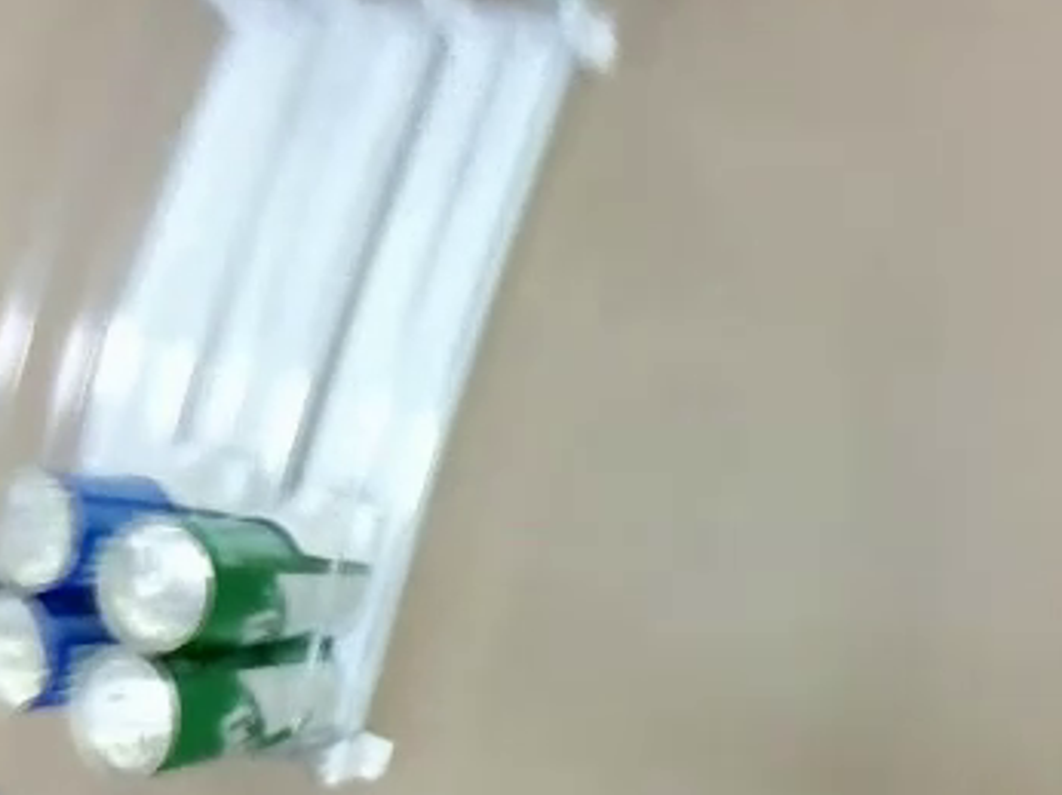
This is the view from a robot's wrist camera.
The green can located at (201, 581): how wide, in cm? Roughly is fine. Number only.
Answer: 5
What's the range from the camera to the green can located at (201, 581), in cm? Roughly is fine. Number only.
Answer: 39
